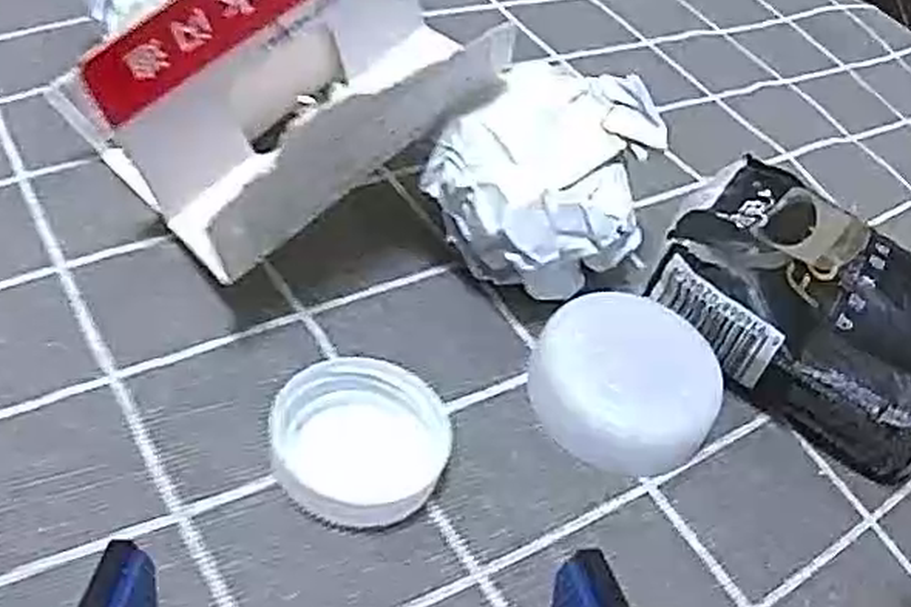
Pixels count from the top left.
Question: With a barrier placed midway between the black packet at (x=820, y=320) and the white round cap at (x=624, y=379), which side of it in the image, right or left, would the arm reach to grab the white round cap at (x=624, y=379)?
A) left B) right
Answer: A

Question: If the crumpled foil ball slid into the black packet at (x=820, y=320), which way would the black packet at (x=820, y=320) get knocked from the camera's view, left or right?
A) right B) left
Answer: A

Question: Suppose the picture is shown in a mirror. Does the white round cap at (x=624, y=379) then appear on the right?
A) no B) yes
Answer: A

Question: To find the red-and-white SanDisk box at (x=264, y=90) in a copy of this photo flipped top-to-bottom, should you look on the left or right?
A) left B) right
Answer: A

Question: After mirroring the image left-to-right, is the red-and-white SanDisk box at (x=264, y=90) on the left or right side?
A) right B) left
Answer: A

Question: If the photo is rotated 90 degrees clockwise, which ends up farther right: the crumpled foil ball or the white round cap at (x=624, y=379)?
A) the crumpled foil ball B) the white round cap
Answer: A

